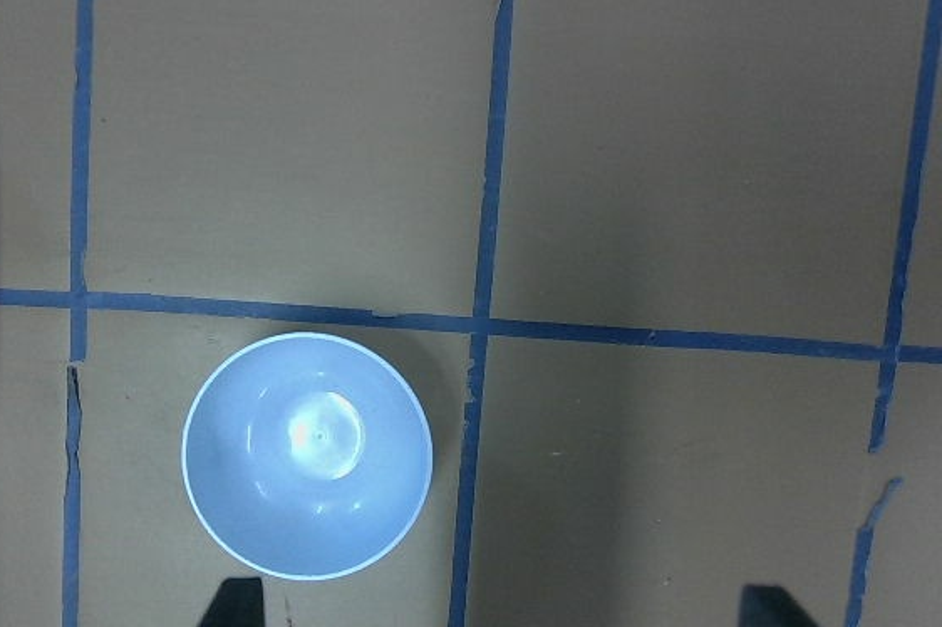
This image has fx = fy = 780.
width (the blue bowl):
136 millimeters
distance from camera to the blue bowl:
468 millimeters
